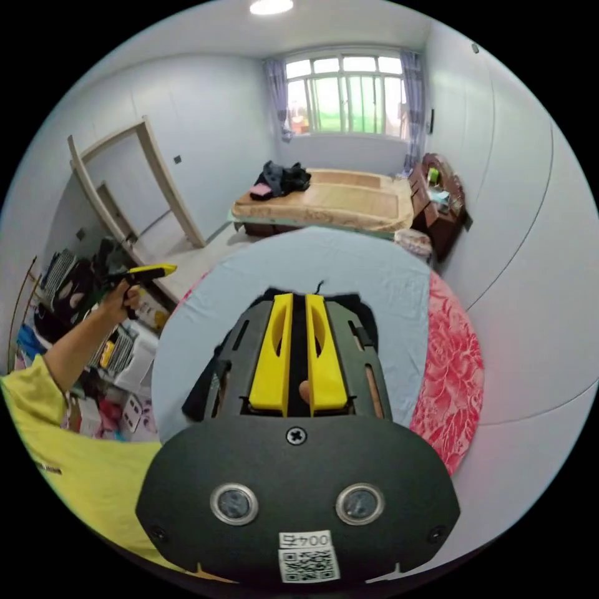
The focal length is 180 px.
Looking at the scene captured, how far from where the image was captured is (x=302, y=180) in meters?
2.737

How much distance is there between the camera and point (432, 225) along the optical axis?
1.265m

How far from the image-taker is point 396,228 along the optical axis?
71.06 inches

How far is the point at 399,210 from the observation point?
198.2 centimetres
